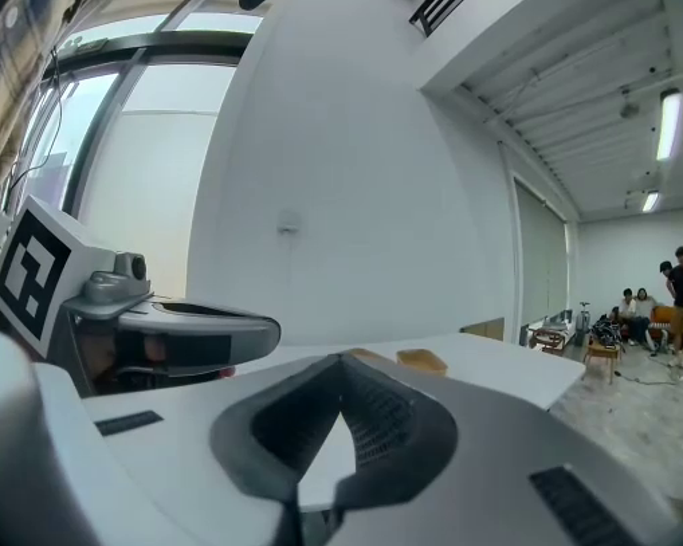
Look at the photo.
What's the range from the camera to the spot at [399, 103]? Use a full sentence.
=> From the viewpoint of this photo, the spot at [399, 103] is 102.6 cm away.
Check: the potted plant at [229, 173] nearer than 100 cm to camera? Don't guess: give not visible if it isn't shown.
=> not visible
Can you see the container?
=> yes
What distance separates the spot at [381, 299] from the camera? Use a full sentence.
=> The depth of the spot at [381, 299] is 96.3 cm.
